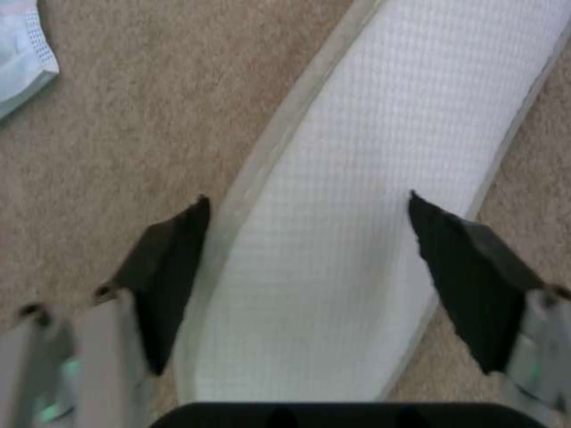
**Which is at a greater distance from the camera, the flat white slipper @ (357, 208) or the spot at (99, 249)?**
My answer is the spot at (99, 249).

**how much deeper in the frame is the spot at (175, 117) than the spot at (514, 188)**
Looks like 0.045 metres.

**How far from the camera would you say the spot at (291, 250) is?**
Somewhere near 0.120 metres.

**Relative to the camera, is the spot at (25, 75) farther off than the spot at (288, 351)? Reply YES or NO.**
YES.

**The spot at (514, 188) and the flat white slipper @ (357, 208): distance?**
I'd say 0.099 metres.

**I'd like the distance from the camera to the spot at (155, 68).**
Its depth is about 0.206 metres.

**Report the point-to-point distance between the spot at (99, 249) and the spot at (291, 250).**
Roughly 0.161 metres in a straight line.

